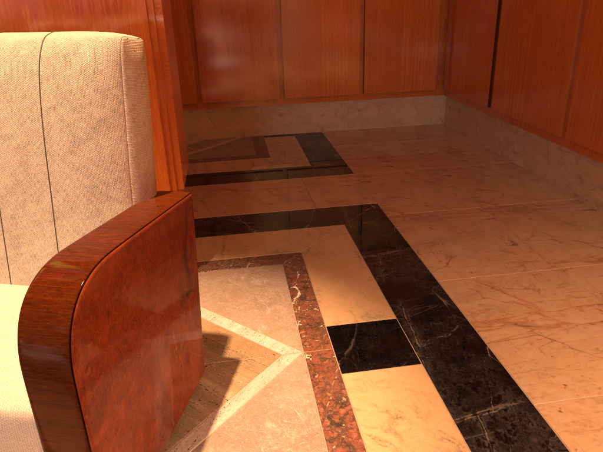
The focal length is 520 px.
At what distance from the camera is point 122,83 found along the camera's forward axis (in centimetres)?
118

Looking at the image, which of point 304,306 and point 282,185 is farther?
point 282,185

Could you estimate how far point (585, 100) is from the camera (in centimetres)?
254

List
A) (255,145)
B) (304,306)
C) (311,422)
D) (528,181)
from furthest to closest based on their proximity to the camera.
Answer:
(255,145)
(528,181)
(304,306)
(311,422)

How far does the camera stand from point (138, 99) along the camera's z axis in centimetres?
122

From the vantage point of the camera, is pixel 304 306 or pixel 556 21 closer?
pixel 304 306

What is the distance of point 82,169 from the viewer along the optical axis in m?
1.21

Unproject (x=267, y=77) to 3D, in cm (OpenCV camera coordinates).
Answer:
(-26, -96, 395)

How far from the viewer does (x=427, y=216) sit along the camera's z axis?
2.56 metres

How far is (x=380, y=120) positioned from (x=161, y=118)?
271 cm

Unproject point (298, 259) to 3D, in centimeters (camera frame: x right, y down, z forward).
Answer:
(-1, 23, 219)

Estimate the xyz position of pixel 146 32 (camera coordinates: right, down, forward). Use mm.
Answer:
(-502, -562, 1694)

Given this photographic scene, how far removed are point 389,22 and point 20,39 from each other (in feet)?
10.5

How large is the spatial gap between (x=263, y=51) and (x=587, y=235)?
254 centimetres

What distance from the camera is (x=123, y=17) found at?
5.47 feet

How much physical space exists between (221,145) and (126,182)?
2.74 metres

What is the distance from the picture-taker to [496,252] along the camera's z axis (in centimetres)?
219

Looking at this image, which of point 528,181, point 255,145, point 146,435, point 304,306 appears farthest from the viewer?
point 255,145

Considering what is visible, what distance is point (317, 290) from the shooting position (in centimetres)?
196

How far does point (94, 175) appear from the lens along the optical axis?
1216mm

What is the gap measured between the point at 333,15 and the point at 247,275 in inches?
98.1

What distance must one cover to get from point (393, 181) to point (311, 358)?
1.67 m

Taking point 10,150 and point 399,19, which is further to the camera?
point 399,19
